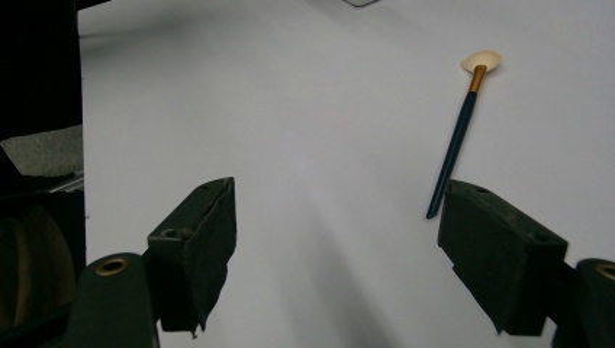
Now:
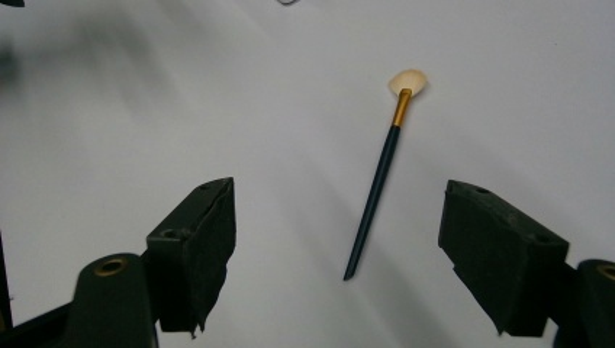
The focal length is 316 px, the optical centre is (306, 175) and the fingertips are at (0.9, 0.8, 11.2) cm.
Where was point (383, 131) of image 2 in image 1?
[457, 100]
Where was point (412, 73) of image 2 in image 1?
[487, 53]
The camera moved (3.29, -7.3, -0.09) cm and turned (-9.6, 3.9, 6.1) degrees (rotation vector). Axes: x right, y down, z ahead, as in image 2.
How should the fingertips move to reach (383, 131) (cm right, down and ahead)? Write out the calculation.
In image 1: (457, 100)
Lens distortion: small
With the camera's turn undone = (457, 100) rotated by (9.6, -3.9, -6.1) degrees = (428, 29)
Parallax in y = 29 - 131 = -102 px
Pixels from centre = 29 - 175 = -146 px
Depth = (focal length * move down - pixels from centre * move ahead) / parallax = (316 * (-7.3) - (-146) * (-0.09)) / (-102) = (-2306.8 - 13.14) / (-102) = -2319.94 / (-102) = 22.7 cm
Right of the camera = (x - centre x) * depth / focal length = (383 - 306) * 22.7 / 316 = 5.5 cm
Down from the camera = (y - centre y) * depth / focal length = (131 - 175) * 22.7 / 316 = -3.2 cm
Offset = (right, down, depth) - fingertips = (5.5, -3.2, 22.7) - (0.9, 0.8, 11.2) = (4.6, -4.0, 11.5) cm
Between the fingers? no
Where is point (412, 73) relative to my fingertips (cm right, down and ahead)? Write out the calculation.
In image 1: (487, 53)
Lens distortion: small
With the camera's turn undone = (487, 53) rotated by (9.6, -3.9, -6.1) degrees = (456, -26)
Parallax in y = -26 - 73 = -99 px
Pixels from centre = -26 - 175 = -201 px
Depth = (focal length * move down - pixels from centre * move ahead) / parallax = (316 * (-7.3) - (-201) * (-0.09)) / (-99) = (-2306.8 - 18.09) / (-99) = -2324.89 / (-99) = 23.5 cm
Right of the camera = (x - centre x) * depth / focal length = (412 - 306) * 23.5 / 316 = 7.9 cm
Down from the camera = (y - centre y) * depth / focal length = (73 - 175) * 23.5 / 316 = -7.6 cm
Offset = (right, down, depth) - fingertips = (7.9, -7.6, 23.5) - (0.9, 0.8, 11.2) = (7.0, -8.4, 12.3) cm
Between the fingers? no
